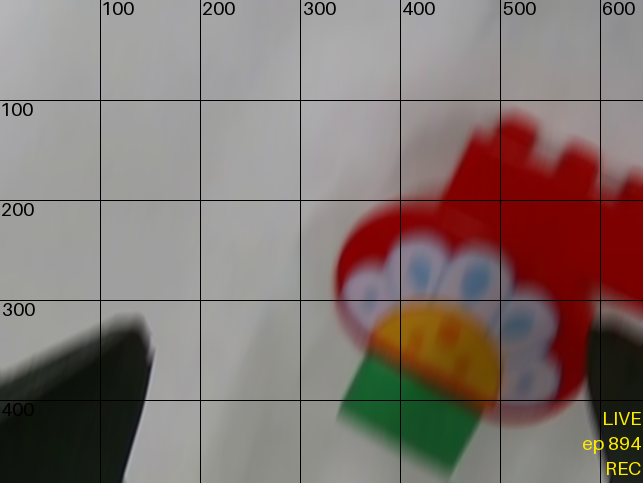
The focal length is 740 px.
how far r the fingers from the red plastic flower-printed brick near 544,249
4.4 cm
